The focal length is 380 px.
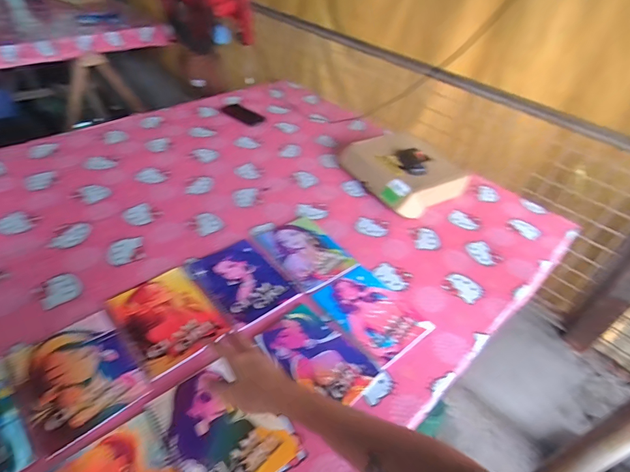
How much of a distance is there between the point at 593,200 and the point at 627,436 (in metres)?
0.654

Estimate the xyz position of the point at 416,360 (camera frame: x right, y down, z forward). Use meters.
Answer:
(0.184, 0.226, 0.696)

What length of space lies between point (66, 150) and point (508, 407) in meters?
1.831

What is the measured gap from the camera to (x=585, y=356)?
50.17 inches

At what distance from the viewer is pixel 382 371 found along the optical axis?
0.668 m

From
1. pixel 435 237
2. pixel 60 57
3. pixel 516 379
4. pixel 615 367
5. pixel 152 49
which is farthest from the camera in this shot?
pixel 152 49

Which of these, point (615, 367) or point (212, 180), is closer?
point (212, 180)

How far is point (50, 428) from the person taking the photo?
1.798 feet

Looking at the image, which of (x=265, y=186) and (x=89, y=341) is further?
(x=265, y=186)

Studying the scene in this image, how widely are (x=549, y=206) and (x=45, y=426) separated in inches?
52.39

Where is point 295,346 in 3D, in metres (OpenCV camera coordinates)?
(-0.035, 0.197, 0.685)

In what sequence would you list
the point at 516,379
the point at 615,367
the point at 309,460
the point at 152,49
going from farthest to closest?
the point at 152,49 → the point at 516,379 → the point at 615,367 → the point at 309,460

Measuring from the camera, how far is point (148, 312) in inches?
27.89

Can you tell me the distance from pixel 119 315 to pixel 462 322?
0.655 m

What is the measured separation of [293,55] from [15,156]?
56.47 inches

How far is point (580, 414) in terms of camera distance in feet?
4.383

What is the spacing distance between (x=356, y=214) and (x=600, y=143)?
2.245 ft

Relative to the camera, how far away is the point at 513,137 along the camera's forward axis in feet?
3.841

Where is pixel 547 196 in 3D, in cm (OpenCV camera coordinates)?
(71.2, -12.1, 117.5)

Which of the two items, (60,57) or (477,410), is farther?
(60,57)

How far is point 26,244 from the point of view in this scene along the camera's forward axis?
82.3 cm

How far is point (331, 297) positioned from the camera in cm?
77.7

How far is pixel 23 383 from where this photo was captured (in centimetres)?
59.3
